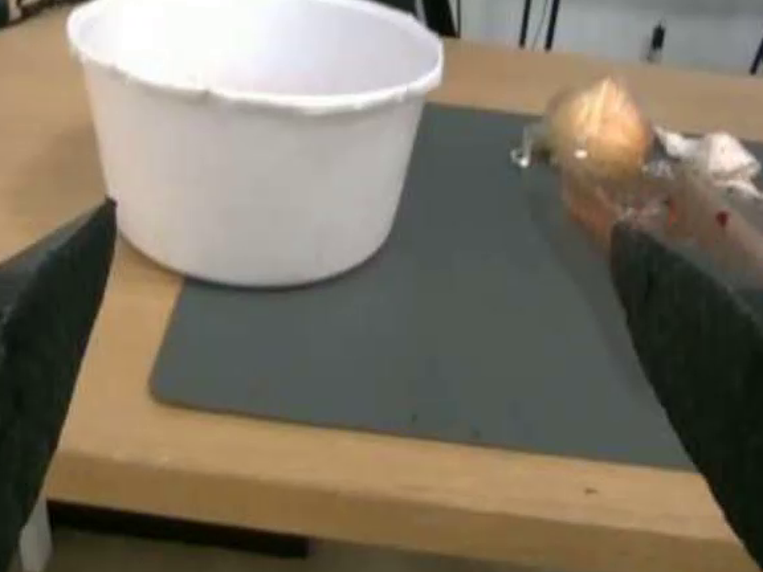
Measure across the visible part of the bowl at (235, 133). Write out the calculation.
Real size ≈ 18.6 cm
Edges: (96, 133), (416, 133)
Apparent size = 416 − 96 = 320 px
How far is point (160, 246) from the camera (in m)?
0.375
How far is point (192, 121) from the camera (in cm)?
32.7
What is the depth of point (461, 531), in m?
0.283
